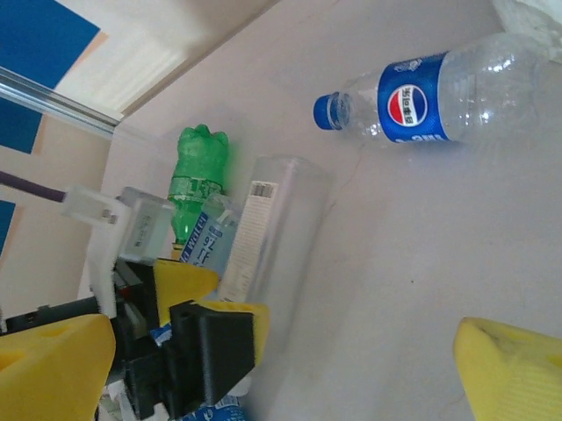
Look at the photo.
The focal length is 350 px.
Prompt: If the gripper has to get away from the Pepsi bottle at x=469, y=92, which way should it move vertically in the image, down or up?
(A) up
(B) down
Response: B

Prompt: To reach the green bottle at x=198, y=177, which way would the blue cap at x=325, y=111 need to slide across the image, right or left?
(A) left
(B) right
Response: A

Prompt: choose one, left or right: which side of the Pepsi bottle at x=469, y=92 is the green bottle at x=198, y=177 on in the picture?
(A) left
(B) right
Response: A

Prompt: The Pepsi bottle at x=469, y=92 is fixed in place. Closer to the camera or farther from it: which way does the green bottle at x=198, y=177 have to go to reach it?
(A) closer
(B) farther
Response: A

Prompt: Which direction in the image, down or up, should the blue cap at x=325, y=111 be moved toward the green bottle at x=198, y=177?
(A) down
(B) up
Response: A

